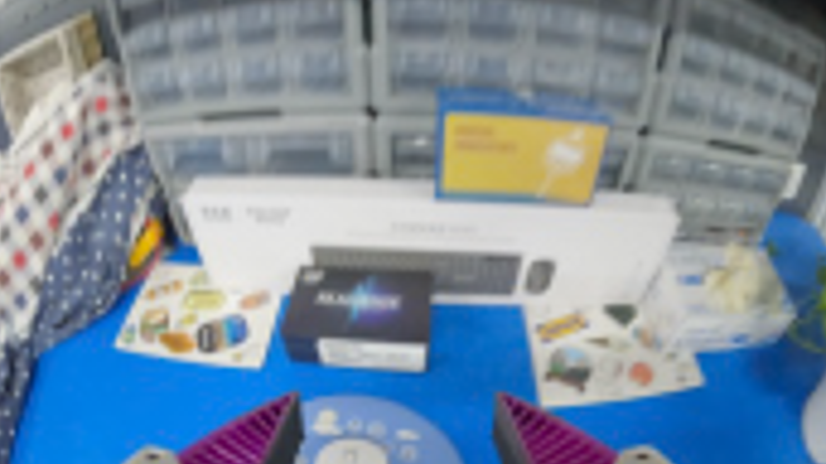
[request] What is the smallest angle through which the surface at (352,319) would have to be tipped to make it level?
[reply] approx. 2°
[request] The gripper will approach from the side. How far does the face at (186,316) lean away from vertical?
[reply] approx. 90°
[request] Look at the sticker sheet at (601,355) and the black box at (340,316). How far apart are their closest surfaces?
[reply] approx. 4 inches
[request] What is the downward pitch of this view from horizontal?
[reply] approx. 41°
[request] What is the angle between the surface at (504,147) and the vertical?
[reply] approx. 1°
